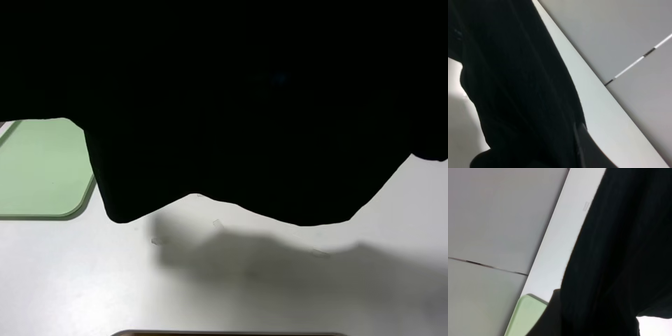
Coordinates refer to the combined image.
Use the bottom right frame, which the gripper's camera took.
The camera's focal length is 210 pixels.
How far are the point at (562,244) and the tray located at (527,316) from each other (inches)?
Roughly 10 inches.
closer to camera: the point at (467,226) or the point at (496,318)?
The point at (467,226).
What depth would a depth sensor at the camera report for the tray located at (527,316) (inches)?
Roughly 27 inches.
From the camera, how far is the point at (562,244) (inches)?
Roughly 27 inches.
If I'm looking through this camera, how far away is the point at (564,185) (inches)?
Roughly 28 inches.
